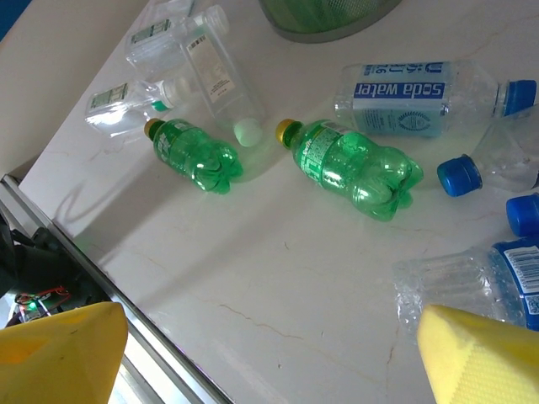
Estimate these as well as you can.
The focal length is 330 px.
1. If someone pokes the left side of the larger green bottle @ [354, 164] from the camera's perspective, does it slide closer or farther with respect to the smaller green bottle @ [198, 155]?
farther
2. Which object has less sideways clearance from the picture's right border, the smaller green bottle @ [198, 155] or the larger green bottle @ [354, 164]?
the larger green bottle
